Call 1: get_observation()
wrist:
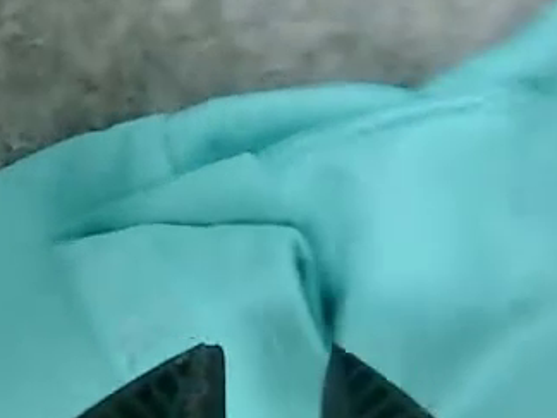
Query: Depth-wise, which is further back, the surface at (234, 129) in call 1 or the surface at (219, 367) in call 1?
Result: surface at (234, 129) in call 1
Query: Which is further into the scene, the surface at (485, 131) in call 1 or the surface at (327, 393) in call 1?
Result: surface at (485, 131) in call 1
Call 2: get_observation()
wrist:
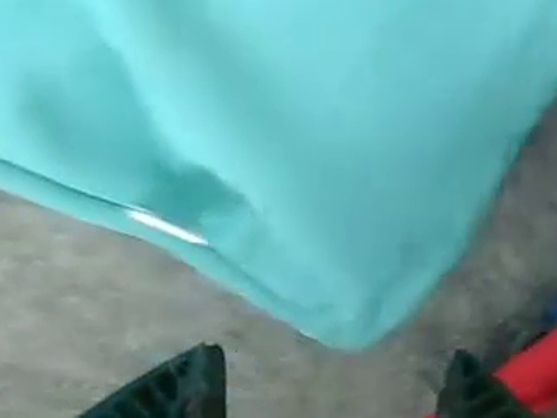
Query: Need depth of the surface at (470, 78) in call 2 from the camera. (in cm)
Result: 16
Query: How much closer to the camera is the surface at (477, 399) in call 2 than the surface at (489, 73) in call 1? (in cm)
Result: 4
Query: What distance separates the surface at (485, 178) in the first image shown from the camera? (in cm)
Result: 15
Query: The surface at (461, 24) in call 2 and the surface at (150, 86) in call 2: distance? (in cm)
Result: 6
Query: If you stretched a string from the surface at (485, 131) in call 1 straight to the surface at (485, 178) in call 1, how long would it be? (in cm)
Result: 1
